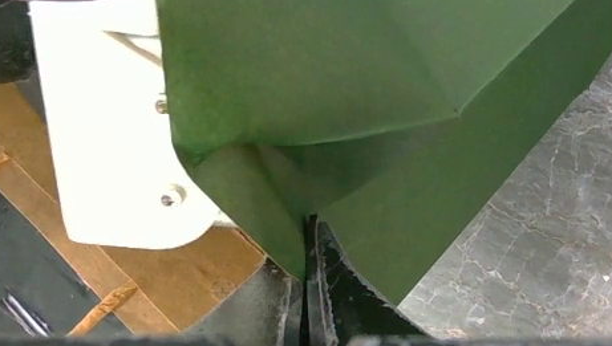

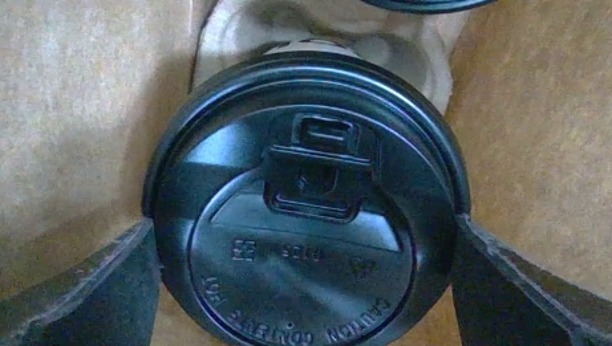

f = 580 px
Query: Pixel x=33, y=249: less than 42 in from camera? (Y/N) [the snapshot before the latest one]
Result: Y
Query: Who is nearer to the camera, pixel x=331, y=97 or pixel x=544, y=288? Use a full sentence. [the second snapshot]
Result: Of pixel x=331, y=97 and pixel x=544, y=288, the one in front from the camera's view is pixel x=544, y=288.
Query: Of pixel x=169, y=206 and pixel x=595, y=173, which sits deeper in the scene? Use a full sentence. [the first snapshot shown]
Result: Measured from the camera, the farther of pixel x=169, y=206 and pixel x=595, y=173 is pixel x=595, y=173.
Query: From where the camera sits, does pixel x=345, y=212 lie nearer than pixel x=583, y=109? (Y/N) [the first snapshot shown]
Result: Y
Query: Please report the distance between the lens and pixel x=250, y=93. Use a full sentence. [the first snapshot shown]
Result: The depth of pixel x=250, y=93 is 4.0 in.
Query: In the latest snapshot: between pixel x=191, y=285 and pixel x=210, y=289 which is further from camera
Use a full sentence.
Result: Given pixel x=191, y=285 and pixel x=210, y=289, the farther one from the lens is pixel x=210, y=289.
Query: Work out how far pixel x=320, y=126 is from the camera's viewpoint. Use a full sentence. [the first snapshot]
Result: Pixel x=320, y=126 lies at roughly 4.5 in from the camera.
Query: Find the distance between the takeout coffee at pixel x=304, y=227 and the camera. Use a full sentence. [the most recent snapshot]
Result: The takeout coffee at pixel x=304, y=227 appears at a camera distance of 5.6 in.
